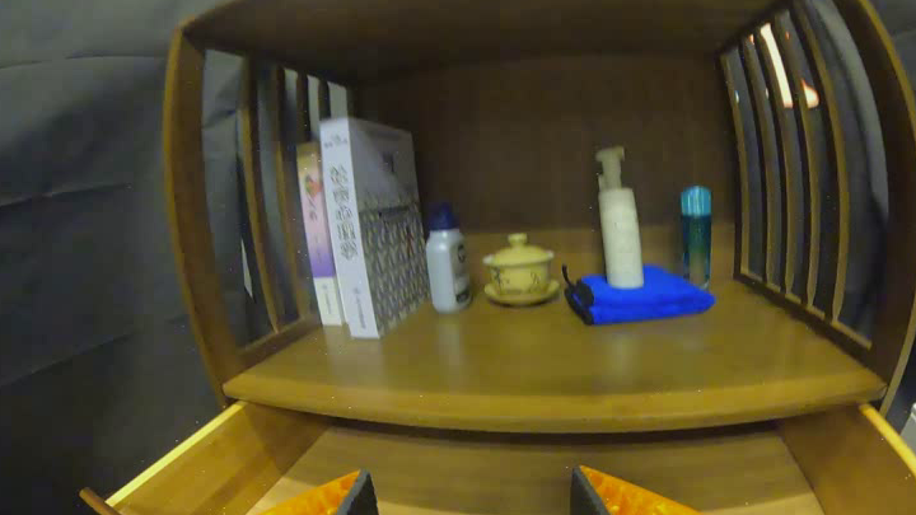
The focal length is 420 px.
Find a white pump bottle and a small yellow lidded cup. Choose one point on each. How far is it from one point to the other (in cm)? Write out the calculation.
White pump bottle: pixel (621, 219), depth ≈ 43.5 cm
Small yellow lidded cup: pixel (520, 271), depth ≈ 43.6 cm
Offset in the image plane ≈ 13.4 cm
Depth offset = 43.6 - 43.5 = 0.1 cm
Distance = sqrt(offset in the image plane^2 + depth offset^2) = sqrt(13.4^2 + 0.1^2) = 13.4 cm
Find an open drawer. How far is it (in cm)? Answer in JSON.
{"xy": [433, 487], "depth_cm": 31.4}
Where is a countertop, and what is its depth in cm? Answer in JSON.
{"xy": [555, 373], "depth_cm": 29.3}
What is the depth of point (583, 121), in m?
0.484
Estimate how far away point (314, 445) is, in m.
0.379
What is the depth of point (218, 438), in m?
0.268
